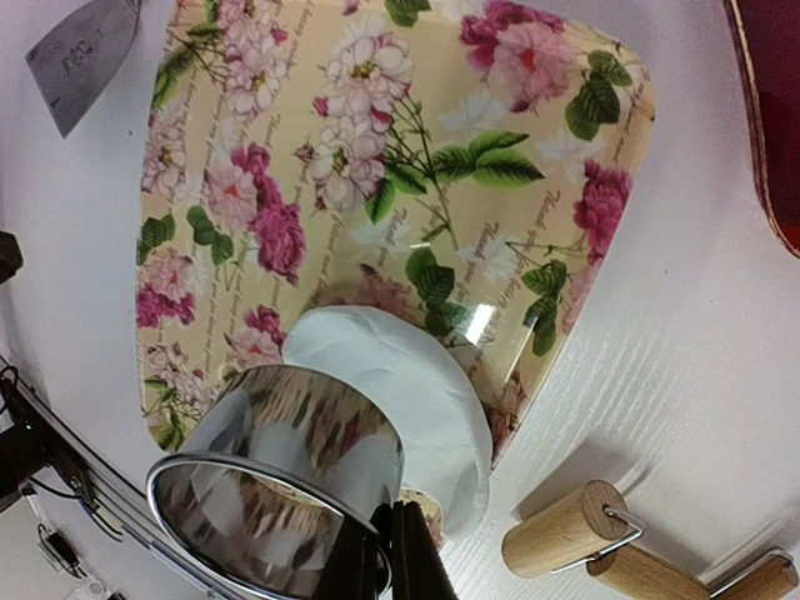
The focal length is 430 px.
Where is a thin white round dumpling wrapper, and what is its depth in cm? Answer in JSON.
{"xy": [363, 346], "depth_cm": 17.8}
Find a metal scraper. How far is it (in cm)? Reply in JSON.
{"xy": [76, 59], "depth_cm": 18.4}
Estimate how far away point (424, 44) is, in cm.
14.4
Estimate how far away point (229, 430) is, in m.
0.089
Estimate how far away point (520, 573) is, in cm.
17.8
